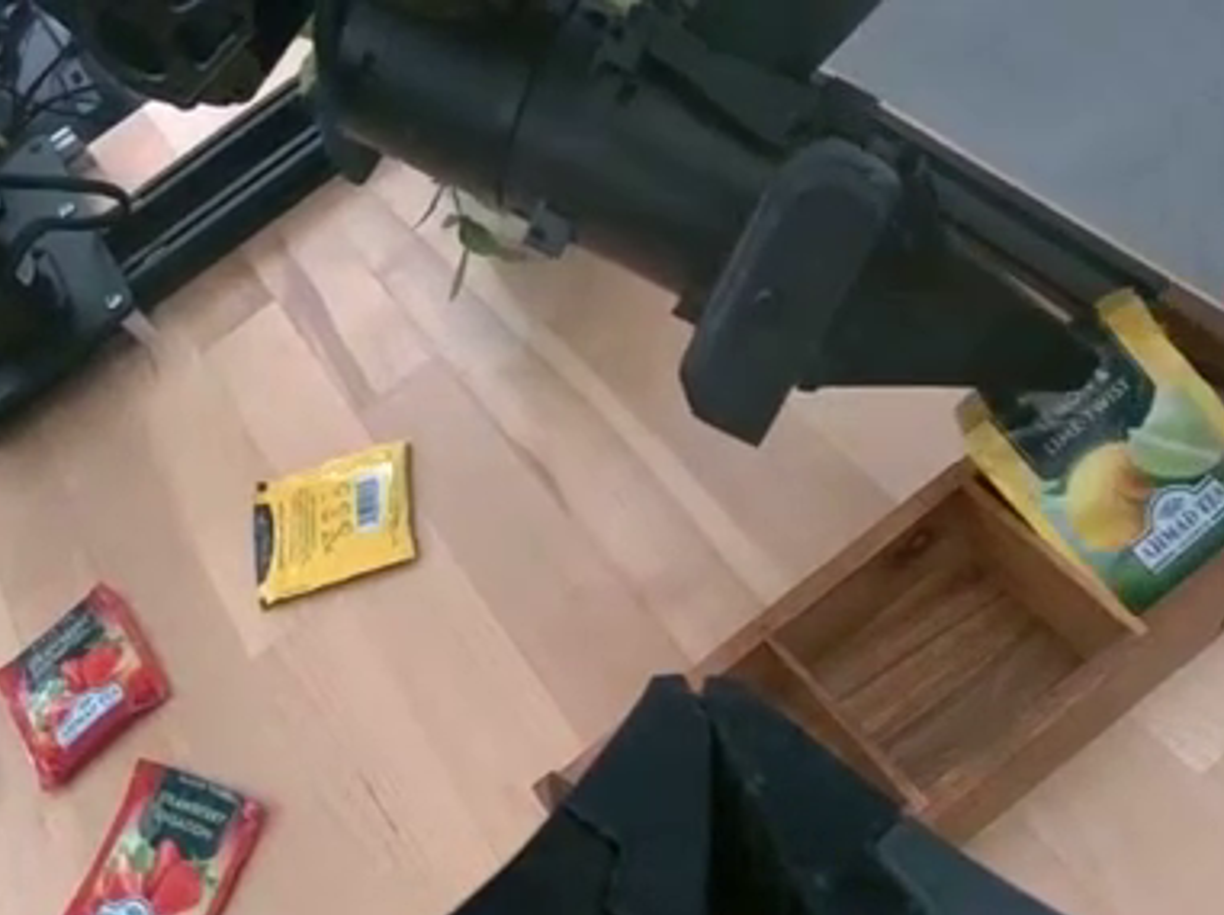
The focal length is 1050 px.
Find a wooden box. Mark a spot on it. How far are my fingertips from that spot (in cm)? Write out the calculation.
Where the fingertips would meet: at (699, 749), depth ≈ 10.9 cm
Wooden box: at (949, 653), depth ≈ 33.6 cm
Forward = object depth - fingertip depth = 33.6 - 10.9 = 22.7 cm
Right of the fingertips ≈ 10.3 cm
Down from the fingertips ≈ 0.8 cm
Distance = sqrt(forward^2 + right^2 + down^2) = sqrt(22.7^2 + 10.3^2 + 0.8^2) = 24.9 cm
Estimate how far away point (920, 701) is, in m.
0.332
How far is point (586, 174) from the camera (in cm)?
24.8
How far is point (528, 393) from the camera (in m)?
0.455
